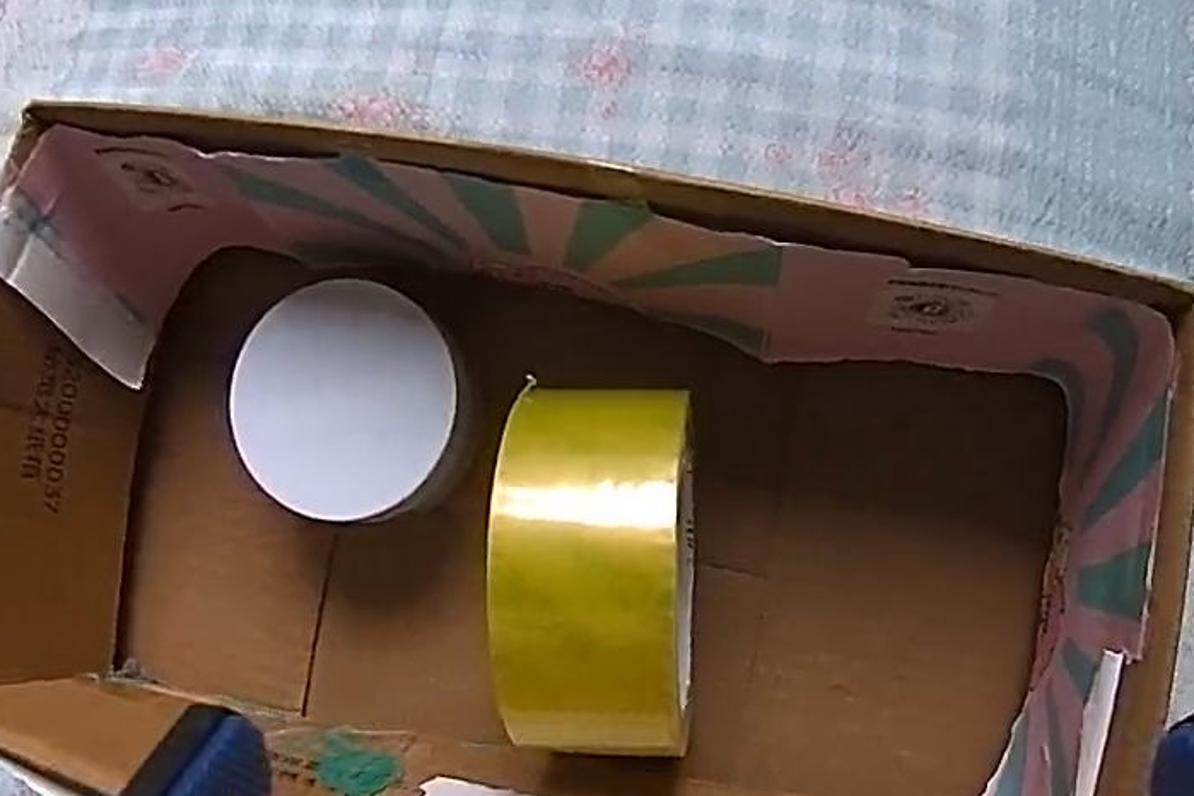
To place the white lid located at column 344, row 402 at the yellow tape roll, which direction across the image would it travel, left or right?

right

Is the yellow tape roll thinner than 90 mm in width? (Y/N)

Y

As seen in the frame, should the white lid be carried up or down to reach the cardboard box located at column 106, row 571?

down

If the yellow tape roll located at column 591, row 494 marks the destination, how far should the cardboard box located at column 106, row 571 travel left/right, up/down and forward/back as the camera sees it? Give it in mm. No need to be exact. Count right and down and forward as positive.

[+173, -33, -72]

